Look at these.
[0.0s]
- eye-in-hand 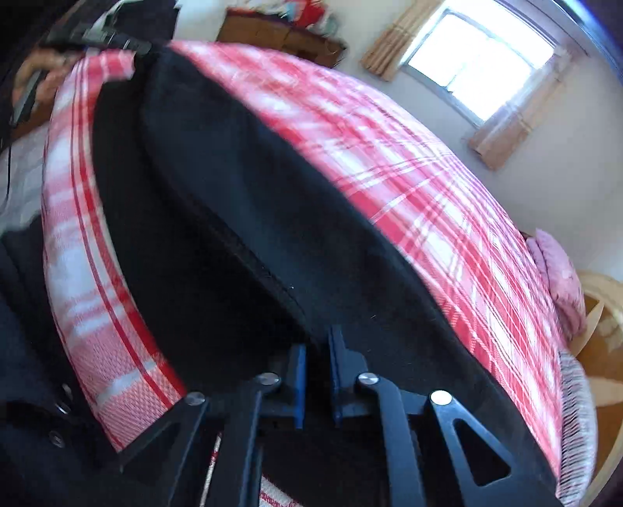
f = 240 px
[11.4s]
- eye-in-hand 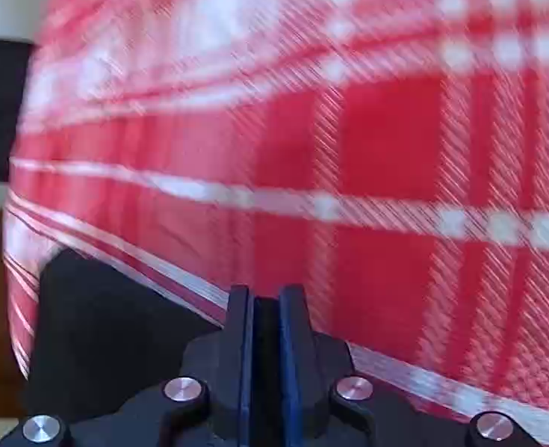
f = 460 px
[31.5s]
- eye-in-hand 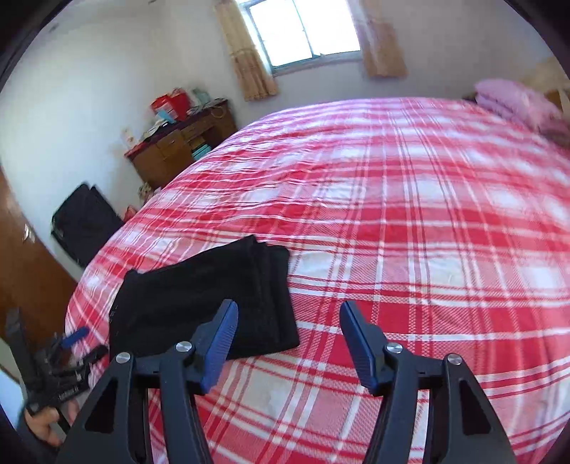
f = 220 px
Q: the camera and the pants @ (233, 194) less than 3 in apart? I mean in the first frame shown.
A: No.
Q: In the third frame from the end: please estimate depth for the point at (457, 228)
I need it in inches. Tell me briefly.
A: The camera is 14.1 in from the point at (457, 228).
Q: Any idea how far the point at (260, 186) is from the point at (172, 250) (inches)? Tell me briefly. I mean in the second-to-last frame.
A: I get 2.5 in.
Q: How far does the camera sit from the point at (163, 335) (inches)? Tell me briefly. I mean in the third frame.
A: Estimated at 8.9 in.
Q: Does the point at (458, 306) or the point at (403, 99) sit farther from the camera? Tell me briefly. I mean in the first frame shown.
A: I'd go with the point at (403, 99).
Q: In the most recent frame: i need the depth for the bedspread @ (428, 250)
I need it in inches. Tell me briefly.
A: Roughly 8.8 in.
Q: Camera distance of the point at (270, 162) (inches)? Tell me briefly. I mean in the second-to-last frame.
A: 5.9 in from the camera.
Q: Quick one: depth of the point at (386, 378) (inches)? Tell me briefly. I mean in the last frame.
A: 2.4 in.
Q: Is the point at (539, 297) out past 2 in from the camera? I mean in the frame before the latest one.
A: Yes.
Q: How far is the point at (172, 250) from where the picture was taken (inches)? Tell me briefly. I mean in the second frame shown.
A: Roughly 7.8 in from the viewpoint.
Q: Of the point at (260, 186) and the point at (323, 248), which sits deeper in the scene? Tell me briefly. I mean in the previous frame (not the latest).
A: The farther one is the point at (260, 186).
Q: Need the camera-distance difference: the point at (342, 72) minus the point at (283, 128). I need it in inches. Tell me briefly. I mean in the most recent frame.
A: The point at (342, 72) is 27.7 in farther back.
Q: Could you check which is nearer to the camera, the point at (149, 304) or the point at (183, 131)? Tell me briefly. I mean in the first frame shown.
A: The point at (149, 304).
